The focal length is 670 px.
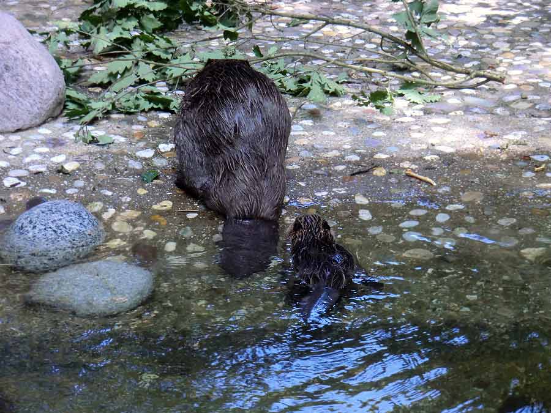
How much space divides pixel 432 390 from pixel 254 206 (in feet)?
5.60

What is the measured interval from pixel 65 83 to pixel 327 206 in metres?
2.92

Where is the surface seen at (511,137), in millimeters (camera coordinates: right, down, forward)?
(1871, -548, 5273)

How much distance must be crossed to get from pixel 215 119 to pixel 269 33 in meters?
3.94

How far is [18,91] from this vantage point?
5.29m

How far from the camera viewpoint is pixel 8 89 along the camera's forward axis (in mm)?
5238

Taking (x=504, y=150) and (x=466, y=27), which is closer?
(x=504, y=150)

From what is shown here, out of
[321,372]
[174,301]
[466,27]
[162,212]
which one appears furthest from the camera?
[466,27]

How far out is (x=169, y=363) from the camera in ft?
9.85

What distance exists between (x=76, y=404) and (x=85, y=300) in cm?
78

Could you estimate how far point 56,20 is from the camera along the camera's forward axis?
793 centimetres

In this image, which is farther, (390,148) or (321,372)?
(390,148)

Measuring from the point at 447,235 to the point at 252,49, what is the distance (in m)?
3.70

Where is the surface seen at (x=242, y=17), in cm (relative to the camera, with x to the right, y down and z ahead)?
(-38, -218, 767)

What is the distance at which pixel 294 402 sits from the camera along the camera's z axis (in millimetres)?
2775

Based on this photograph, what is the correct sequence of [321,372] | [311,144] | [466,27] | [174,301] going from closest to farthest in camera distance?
[321,372] → [174,301] → [311,144] → [466,27]

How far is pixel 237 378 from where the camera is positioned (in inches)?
114

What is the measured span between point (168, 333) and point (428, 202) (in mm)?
2097

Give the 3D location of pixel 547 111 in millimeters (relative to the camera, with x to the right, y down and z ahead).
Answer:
(2327, -817, 5688)

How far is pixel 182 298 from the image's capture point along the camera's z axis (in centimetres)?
348

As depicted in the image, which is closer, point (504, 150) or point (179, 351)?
point (179, 351)

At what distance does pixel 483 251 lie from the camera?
3.84 meters

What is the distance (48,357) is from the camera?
3.03 m
